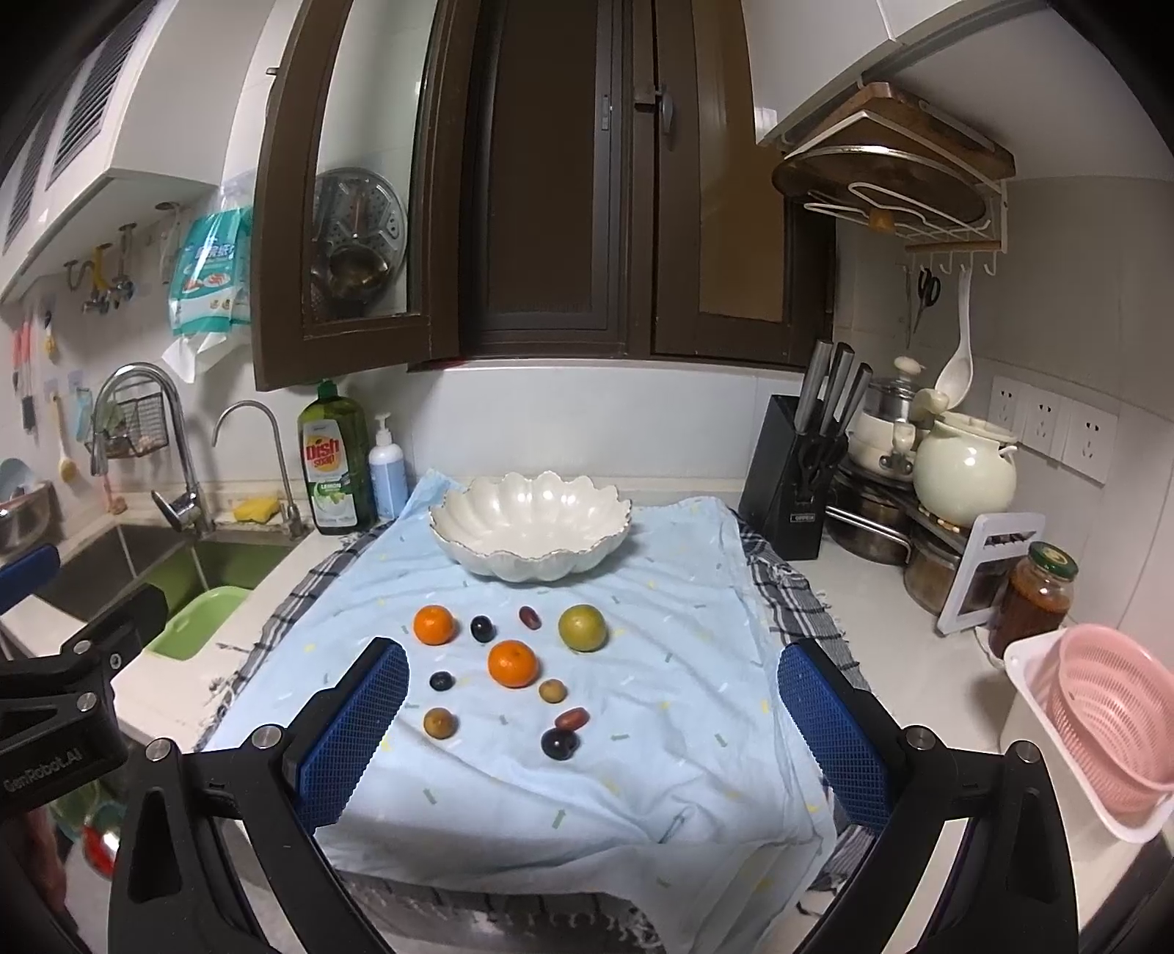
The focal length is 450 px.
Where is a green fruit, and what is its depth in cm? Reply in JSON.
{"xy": [580, 627], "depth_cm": 44.0}
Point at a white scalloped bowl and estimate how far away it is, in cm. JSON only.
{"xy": [515, 528], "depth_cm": 70.1}
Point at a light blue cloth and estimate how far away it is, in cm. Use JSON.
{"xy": [690, 809], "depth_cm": 26.5}
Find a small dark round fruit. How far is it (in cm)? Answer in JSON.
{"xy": [560, 743], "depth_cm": 32.5}
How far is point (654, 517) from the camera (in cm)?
74.3
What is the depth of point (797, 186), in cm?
49.0
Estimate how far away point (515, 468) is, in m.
0.770
